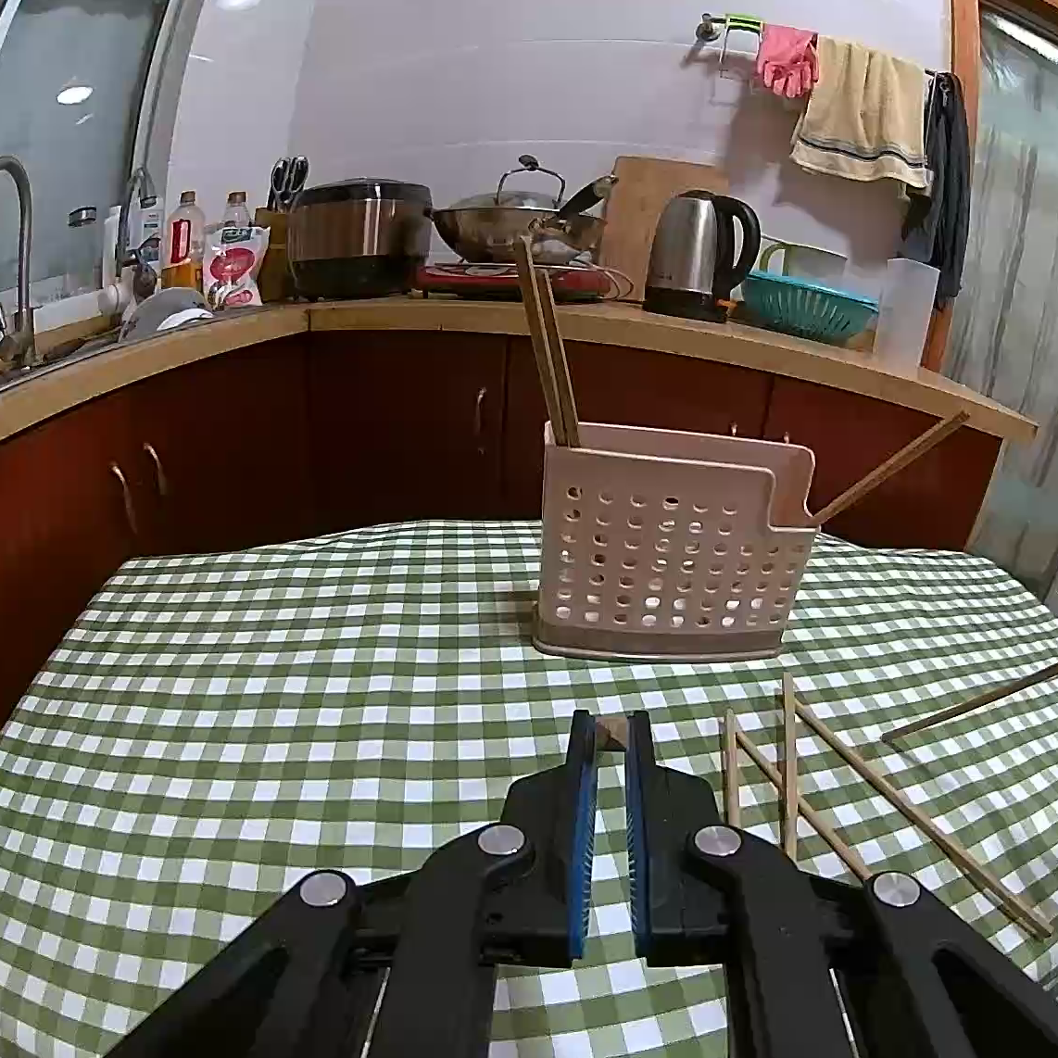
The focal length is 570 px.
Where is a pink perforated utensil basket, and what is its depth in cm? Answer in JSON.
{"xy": [675, 545], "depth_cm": 34.9}
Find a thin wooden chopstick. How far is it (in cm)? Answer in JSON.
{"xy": [984, 879], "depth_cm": 24.3}
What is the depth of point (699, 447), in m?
0.376
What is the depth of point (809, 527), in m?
0.365
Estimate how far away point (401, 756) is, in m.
0.290
